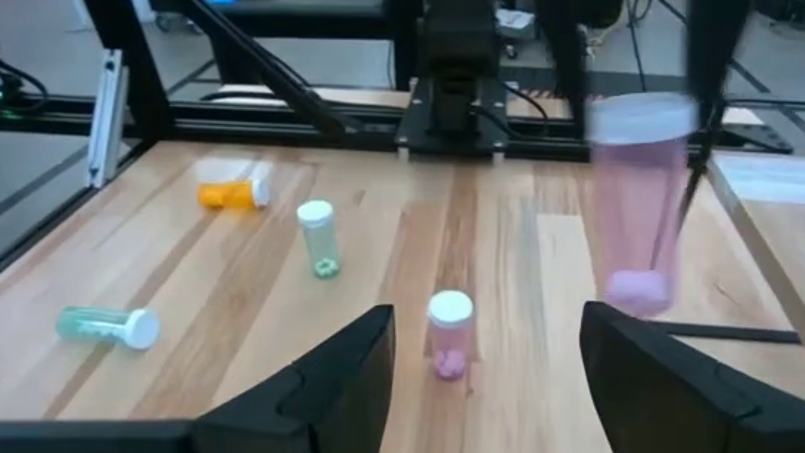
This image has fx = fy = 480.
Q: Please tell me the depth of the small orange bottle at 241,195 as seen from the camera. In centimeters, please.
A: 46.4 cm.
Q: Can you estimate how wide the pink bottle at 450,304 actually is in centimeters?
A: 2.6 cm.
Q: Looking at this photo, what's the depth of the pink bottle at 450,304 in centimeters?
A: 28.9 cm.
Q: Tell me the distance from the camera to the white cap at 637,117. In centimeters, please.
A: 11.6 cm.
